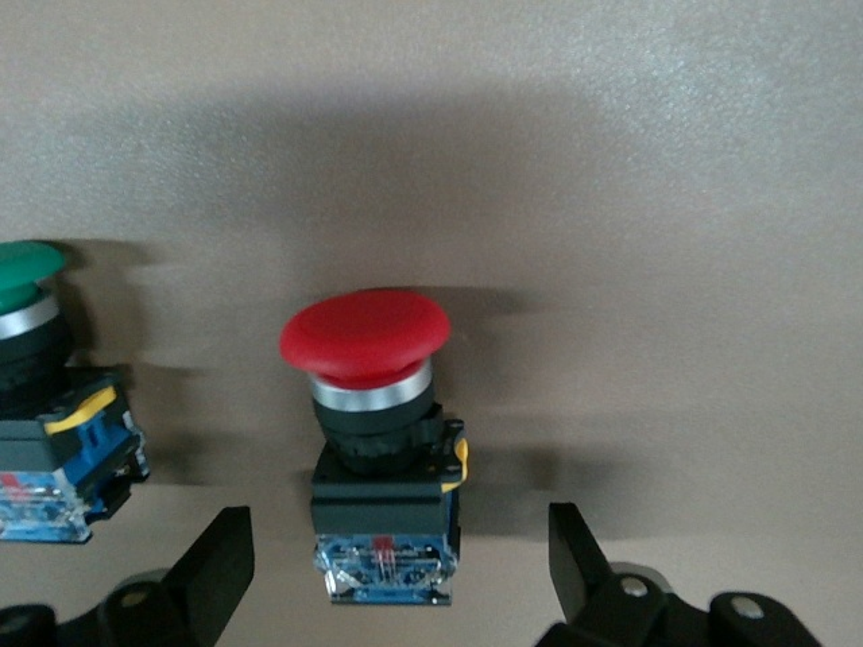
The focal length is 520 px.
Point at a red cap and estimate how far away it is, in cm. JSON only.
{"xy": [370, 337], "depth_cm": 11.8}
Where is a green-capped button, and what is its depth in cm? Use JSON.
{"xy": [28, 262], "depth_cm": 13.1}
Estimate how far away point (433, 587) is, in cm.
13.6
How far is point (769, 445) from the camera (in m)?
0.14
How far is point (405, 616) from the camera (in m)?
0.18
